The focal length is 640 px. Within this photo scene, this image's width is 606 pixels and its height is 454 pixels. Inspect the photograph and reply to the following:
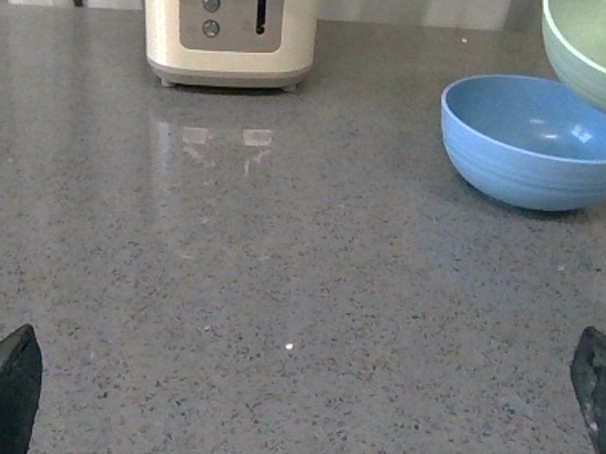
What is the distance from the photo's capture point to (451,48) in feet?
2.401

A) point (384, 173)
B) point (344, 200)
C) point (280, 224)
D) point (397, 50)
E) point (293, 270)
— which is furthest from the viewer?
point (397, 50)

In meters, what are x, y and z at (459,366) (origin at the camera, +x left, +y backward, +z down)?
(-0.073, -0.310, 0.066)

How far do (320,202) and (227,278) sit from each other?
10.3 centimetres

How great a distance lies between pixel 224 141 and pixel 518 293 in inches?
9.50

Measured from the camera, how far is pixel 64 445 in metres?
0.249

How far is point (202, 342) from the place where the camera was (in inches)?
12.01

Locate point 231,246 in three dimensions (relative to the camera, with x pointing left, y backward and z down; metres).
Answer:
(0.043, -0.374, 0.012)

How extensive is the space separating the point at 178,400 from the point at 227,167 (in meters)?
0.216

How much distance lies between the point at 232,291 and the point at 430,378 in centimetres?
10.9

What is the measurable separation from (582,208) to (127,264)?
30.2cm

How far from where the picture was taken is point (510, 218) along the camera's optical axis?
42.7 cm

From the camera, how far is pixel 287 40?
1.754ft

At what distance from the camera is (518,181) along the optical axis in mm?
398

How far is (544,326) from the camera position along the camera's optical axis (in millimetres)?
342

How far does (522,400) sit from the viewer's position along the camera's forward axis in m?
0.297

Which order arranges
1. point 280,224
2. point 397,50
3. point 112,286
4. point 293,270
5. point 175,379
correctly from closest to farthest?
point 175,379 < point 112,286 < point 293,270 < point 280,224 < point 397,50

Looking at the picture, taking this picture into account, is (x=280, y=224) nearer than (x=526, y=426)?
No

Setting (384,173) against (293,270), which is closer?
(293,270)

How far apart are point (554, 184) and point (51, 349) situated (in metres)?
0.295

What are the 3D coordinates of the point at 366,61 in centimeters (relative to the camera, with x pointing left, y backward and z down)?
(-6.6, -67.3, -17.3)

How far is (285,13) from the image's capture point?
0.520m

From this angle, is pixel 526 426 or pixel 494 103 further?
pixel 494 103
